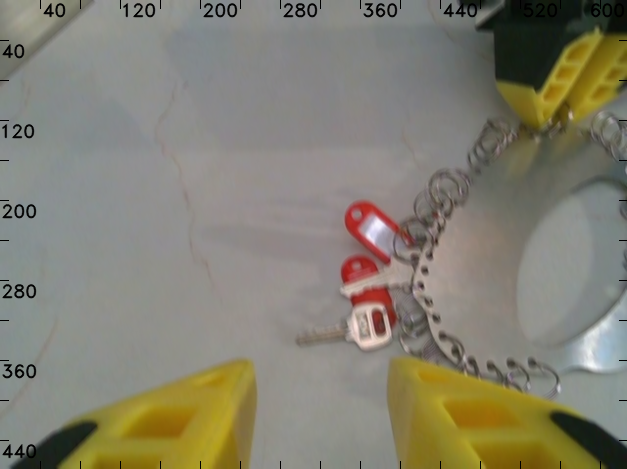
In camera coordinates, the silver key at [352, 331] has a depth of 21.4 centimeters.
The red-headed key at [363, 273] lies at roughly 23.0 centimeters from the camera.
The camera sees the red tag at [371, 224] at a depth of 23.2 centimeters.
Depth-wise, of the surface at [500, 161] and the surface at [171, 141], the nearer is the surface at [500, 161].
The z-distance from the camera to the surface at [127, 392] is 22.3 centimeters.
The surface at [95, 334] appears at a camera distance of 24.5 centimeters.
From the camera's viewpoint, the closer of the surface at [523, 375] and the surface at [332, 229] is the surface at [523, 375].
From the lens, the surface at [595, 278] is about 20.7 centimeters away.
